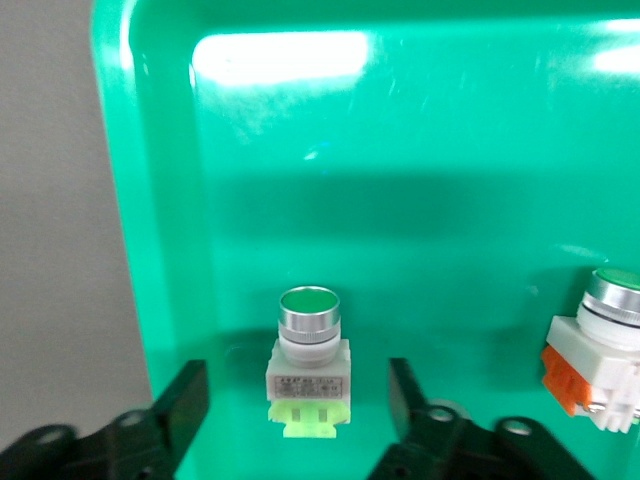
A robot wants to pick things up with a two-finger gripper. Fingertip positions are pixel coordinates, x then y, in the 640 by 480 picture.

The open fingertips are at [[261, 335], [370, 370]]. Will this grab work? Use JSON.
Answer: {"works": true}

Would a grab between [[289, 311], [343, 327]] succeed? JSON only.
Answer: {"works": false, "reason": "too_narrow"}

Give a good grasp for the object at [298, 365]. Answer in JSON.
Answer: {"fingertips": [[251, 349], [373, 352]]}

